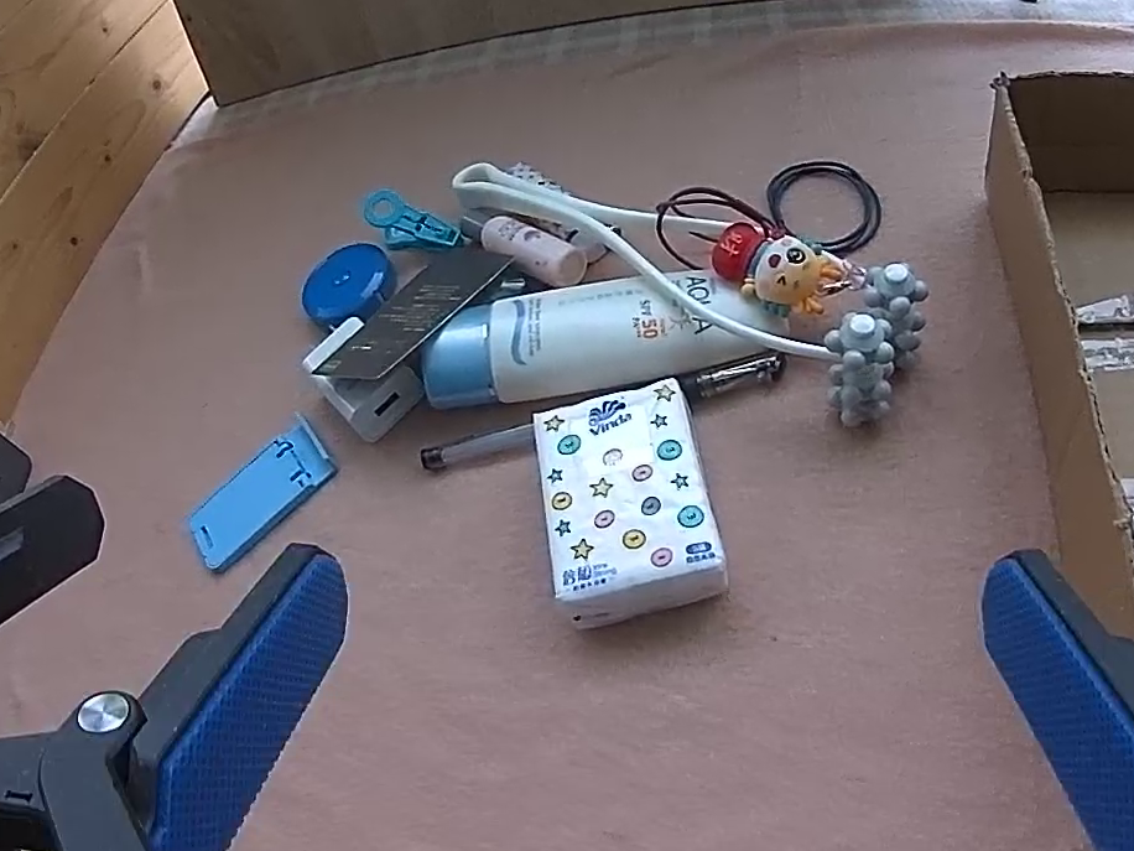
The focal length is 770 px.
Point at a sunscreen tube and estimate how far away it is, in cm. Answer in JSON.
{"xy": [584, 341], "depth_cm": 28.8}
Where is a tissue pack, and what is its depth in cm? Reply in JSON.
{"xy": [634, 508], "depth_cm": 23.9}
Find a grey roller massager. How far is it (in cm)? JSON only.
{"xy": [875, 347], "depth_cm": 24.2}
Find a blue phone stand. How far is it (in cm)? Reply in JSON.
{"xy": [259, 496], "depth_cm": 29.6}
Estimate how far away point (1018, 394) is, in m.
0.266
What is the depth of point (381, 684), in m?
0.242
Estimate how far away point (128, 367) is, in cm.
37.3
